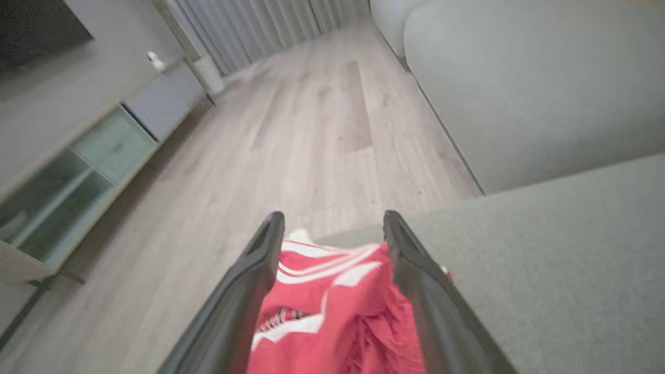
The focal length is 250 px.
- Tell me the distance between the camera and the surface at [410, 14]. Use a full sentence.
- The surface at [410, 14] sits 1.17 m from the camera.
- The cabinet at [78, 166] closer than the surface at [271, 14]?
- Yes.
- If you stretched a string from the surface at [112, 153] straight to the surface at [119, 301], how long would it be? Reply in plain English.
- Straight-line distance, the surface at [112, 153] to the surface at [119, 301]: 0.95 m.
